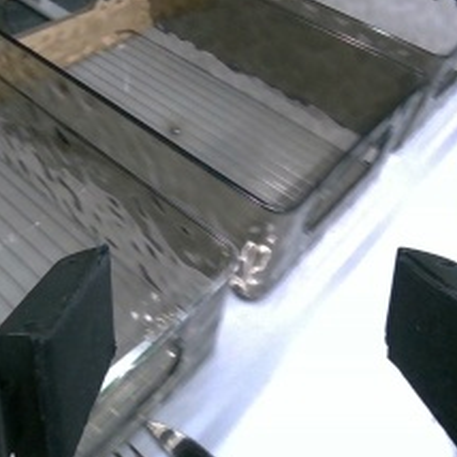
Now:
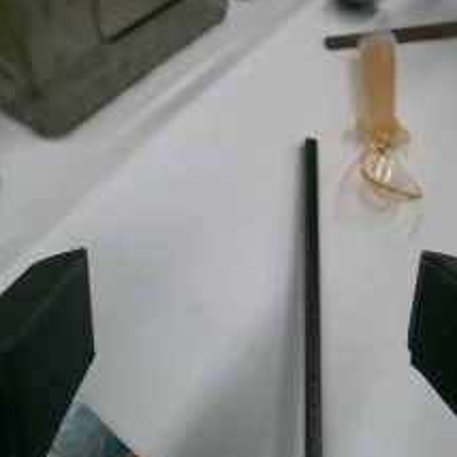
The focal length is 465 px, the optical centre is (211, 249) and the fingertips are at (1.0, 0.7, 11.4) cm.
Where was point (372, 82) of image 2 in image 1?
out of view
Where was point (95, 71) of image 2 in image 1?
[291, 251]
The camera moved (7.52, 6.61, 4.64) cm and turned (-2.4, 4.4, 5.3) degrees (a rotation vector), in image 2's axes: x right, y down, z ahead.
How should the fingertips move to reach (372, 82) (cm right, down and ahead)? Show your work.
Match in image 1: out of view, so can't triangulate
Depth ≈ 24.5 cm
Right of the camera = (x - centre x) × depth / focal length = (372 - 211) × 24.5 / 465 = 8.5 cm
Down from the camera = (y - centre y) × depth / focal length = (82 - 249) × 24.5 / 465 = -8.8 cm
Offset = (right, down, depth) - fingertips = (8.5, -8.8, 24.5) - (1.0, 0.7, 11.4) = (7.5, -9.5, 13.1) cm
Between the fingers? no
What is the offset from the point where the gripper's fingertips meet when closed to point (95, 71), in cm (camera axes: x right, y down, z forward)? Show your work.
Match in image 1: (291, 251)
Lens distortion: small
Corrected for the turn = (291, 251) rotated by (2.4, -4.4, -5.3) degrees = (254, 226)
Disparity in x = 254 - 95 = 159 px
Pixels from centre = 254 - 211 = 43 px
Depth = (focal length × move right - pixels from centre × move ahead) / disparity = (465 × 7.52 - 43 × 4.64) / 159 = (3496.8 - 199.52) / 159 = 3297.28 / 159 = 20.7 cm
Right of the camera = (x - centre x) × depth / focal length = (95 - 211) × 20.7 / 465 = -5.2 cm
Down from the camera = (y - centre y) × depth / focal length = (71 - 249) × 20.7 / 465 = -7.9 cm
Offset = (right, down, depth) - fingertips = (-5.2, -7.9, 20.7) - (1.0, 0.7, 11.4) = (-6.2, -8.6, 9.3) cm
Between the fingers? no
